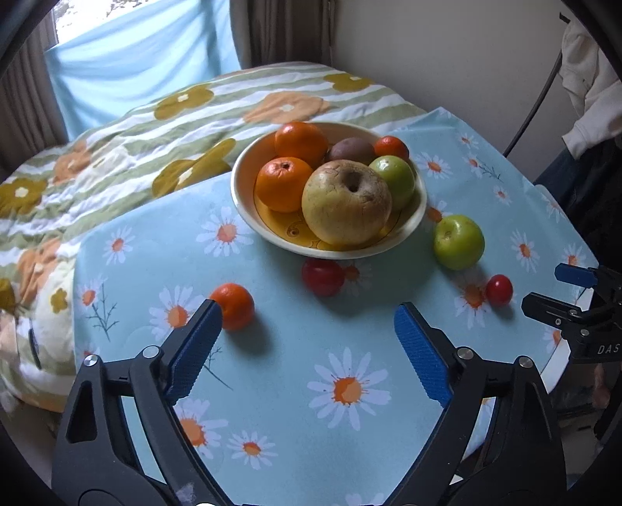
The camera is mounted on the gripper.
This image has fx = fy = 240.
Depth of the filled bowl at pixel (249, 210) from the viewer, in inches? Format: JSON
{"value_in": 8}
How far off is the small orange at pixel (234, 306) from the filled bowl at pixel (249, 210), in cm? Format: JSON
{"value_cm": 9}
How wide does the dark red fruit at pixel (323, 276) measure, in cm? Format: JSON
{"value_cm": 3}
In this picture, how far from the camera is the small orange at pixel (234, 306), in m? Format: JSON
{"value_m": 0.16}
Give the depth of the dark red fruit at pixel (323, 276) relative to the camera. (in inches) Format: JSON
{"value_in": 7}
